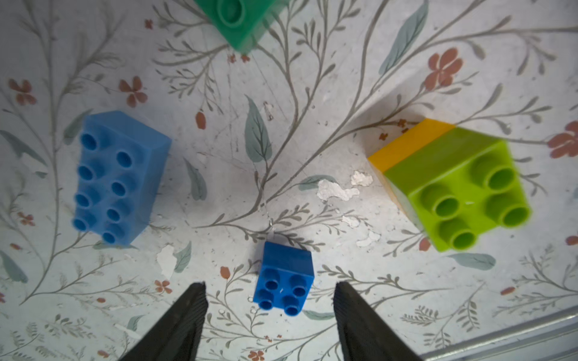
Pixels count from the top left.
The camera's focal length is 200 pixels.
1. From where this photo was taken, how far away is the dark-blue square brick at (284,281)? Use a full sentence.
In this image, the depth of the dark-blue square brick at (284,281) is roughly 0.118 meters.
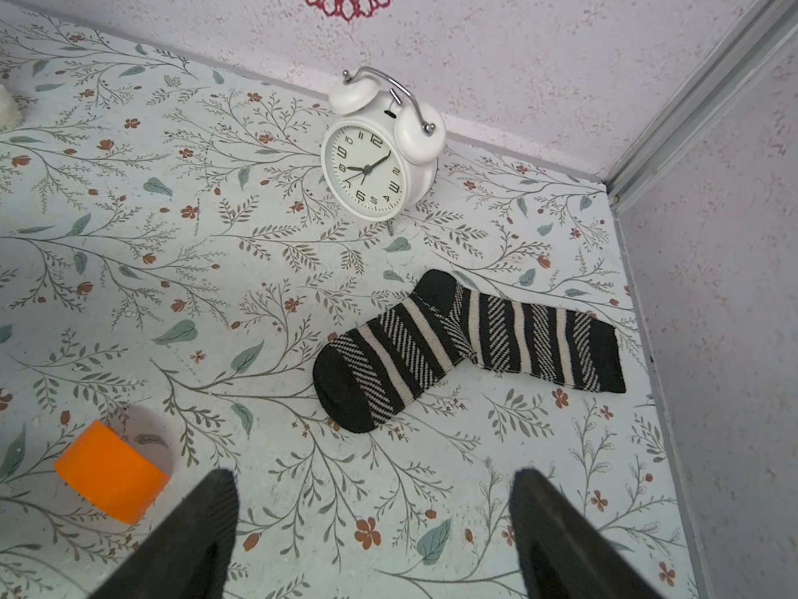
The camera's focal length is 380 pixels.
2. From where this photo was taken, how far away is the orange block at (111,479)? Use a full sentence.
In this image, the depth of the orange block at (111,479) is roughly 0.236 meters.
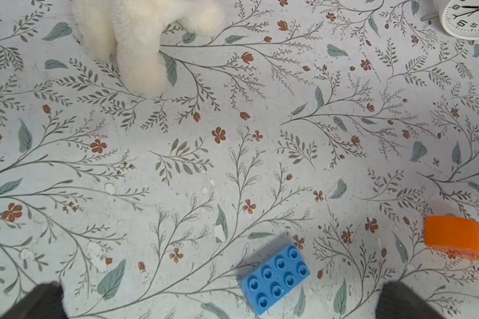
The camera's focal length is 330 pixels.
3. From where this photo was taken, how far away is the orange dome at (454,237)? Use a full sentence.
In this image, the depth of the orange dome at (454,237) is roughly 0.367 meters.
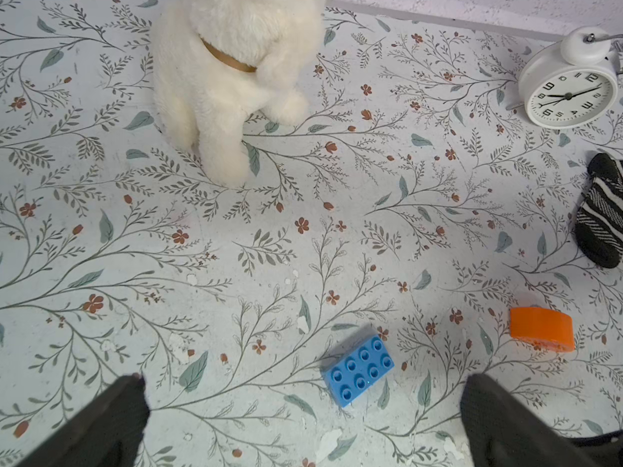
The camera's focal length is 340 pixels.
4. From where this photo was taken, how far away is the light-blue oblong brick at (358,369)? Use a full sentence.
In this image, the depth of the light-blue oblong brick at (358,369) is roughly 0.315 meters.
